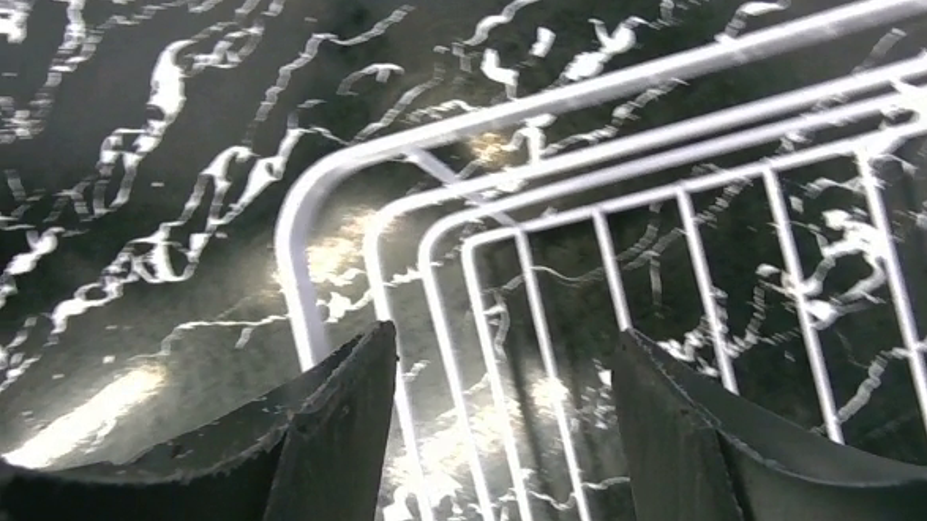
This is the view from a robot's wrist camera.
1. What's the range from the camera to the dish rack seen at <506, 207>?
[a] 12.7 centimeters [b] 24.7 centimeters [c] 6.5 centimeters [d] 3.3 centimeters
[b]
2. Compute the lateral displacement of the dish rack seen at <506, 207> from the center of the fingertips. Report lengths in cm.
right: 0.2 centimeters
